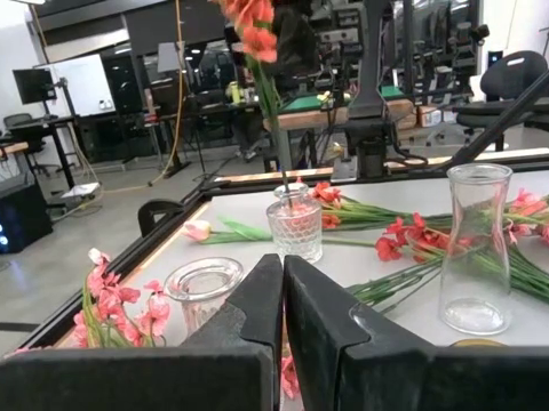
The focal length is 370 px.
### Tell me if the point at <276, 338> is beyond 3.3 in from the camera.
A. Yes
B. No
B

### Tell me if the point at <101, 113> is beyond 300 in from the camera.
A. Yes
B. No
B

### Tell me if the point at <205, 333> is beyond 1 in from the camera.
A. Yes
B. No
A

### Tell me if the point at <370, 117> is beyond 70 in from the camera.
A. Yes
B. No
B

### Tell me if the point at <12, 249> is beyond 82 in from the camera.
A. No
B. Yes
B

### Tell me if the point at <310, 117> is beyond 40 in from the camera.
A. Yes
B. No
A

